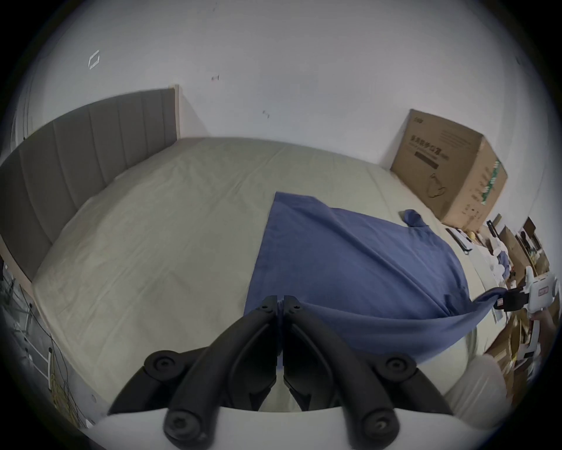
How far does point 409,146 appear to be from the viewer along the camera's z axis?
792 mm

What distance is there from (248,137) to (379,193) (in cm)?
81.4

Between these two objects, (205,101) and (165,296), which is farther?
(205,101)

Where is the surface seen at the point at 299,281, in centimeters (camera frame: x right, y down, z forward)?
(2.8, 9.0, 25.5)

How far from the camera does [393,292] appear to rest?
252 millimetres

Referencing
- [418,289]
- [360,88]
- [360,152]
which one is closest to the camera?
[418,289]

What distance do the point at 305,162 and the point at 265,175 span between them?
0.248 m

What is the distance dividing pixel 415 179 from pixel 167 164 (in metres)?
1.283

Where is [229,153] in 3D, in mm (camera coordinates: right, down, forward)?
(-234, -323, 675)

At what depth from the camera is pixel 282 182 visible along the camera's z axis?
51.4 centimetres

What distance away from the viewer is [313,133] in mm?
908

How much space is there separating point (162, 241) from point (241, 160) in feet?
1.501

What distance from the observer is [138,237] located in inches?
10.55

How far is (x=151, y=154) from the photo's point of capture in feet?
2.105

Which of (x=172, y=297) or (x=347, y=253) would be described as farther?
(x=347, y=253)

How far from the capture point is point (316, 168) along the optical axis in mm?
663

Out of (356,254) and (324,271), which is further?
(356,254)

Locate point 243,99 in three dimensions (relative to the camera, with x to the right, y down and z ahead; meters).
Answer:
(-0.219, -0.739, 0.775)

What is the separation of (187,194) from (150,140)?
58.9 centimetres

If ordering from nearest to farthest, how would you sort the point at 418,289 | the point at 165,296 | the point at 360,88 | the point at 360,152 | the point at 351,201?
the point at 165,296
the point at 418,289
the point at 351,201
the point at 360,88
the point at 360,152

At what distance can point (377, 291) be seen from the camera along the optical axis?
9.96 inches

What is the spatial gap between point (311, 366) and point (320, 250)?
0.259m

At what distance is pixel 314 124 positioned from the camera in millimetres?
870
